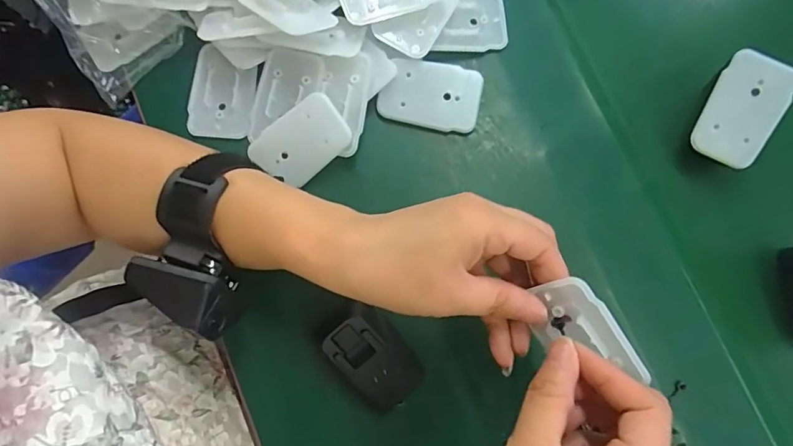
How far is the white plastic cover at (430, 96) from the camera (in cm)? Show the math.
Edge pixels: (378, 93), (478, 113)
True size ≈ 7.0 cm
Apparent size = √((478 - 378)² + (113 - 93)²) = 102 px
Focal length ≈ 470 px
Distance from the camera = focal length · true size / apparent size = 470 · 7.0 / 102 = 32.3 cm
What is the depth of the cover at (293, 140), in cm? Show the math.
Edge pixels: (264, 170), (335, 107)
True size ≈ 6.3 cm
Apparent size = √((335 - 264)² + (170 - 107)²) = 95 px
Distance from the camera = focal length · true size / apparent size = 470 · 6.3 / 95 = 31.2 cm
